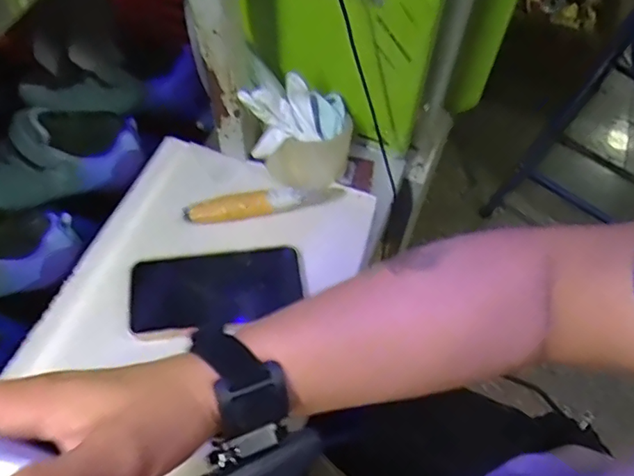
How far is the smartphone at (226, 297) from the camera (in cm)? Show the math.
Edges: (129, 301), (302, 282)
Actual size across the line of sight ≈ 16.5 cm
Size in pixels = sqrt((302 - 129)^2 + (301 - 282)^2) = 174 px
Focal length ≈ 520 px
Distance from the camera = focal length * actual size / size in pixels = 520 * 16.5 / 174 = 49.3 cm
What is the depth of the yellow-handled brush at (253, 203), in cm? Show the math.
Edges: (183, 214), (343, 192)
Actual size across the line of sight ≈ 16.8 cm
Size in pixels = sqrt((343 - 183)^2 + (214 - 192)^2) = 162 px
Distance from the camera = focal length * actual size / size in pixels = 520 * 16.8 / 162 = 53.9 cm
